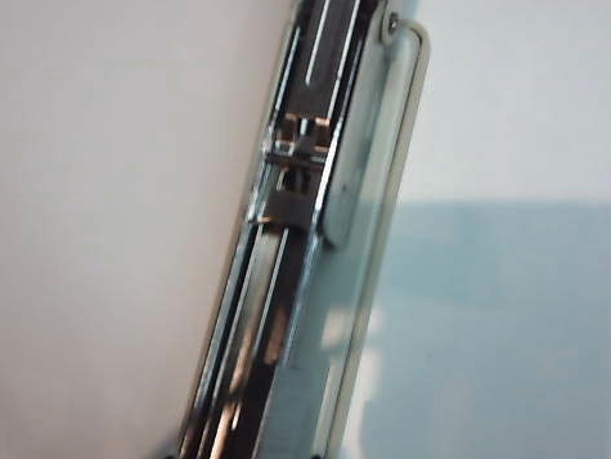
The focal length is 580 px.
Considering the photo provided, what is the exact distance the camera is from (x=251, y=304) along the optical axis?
4.49 inches

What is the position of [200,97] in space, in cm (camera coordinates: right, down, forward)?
(-2.8, -3.5, 15.7)

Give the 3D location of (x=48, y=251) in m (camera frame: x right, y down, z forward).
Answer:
(-0.070, 0.006, 0.159)

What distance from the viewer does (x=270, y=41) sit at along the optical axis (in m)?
0.16

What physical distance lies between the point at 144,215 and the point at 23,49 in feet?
0.21

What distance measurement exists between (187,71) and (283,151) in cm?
5.6

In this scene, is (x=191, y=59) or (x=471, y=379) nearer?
(x=471, y=379)

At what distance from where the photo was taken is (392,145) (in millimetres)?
139

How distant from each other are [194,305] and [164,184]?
33 millimetres

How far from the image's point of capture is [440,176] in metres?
0.14

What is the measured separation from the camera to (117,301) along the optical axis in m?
0.15

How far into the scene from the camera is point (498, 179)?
5.46 inches

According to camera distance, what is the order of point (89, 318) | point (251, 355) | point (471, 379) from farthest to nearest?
point (89, 318)
point (471, 379)
point (251, 355)

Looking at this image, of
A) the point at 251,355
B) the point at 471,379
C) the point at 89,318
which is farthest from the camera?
the point at 89,318

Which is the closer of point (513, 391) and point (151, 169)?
point (513, 391)

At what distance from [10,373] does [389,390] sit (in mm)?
100

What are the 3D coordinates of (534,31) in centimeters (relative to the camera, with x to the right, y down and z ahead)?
(5.5, -4.7, 14.2)

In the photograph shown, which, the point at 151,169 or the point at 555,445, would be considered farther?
the point at 151,169

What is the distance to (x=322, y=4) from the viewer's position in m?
0.12

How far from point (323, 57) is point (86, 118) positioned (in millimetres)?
77

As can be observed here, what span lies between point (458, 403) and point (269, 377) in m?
0.05

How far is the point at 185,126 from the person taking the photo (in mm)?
157

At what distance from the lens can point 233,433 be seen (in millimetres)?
108
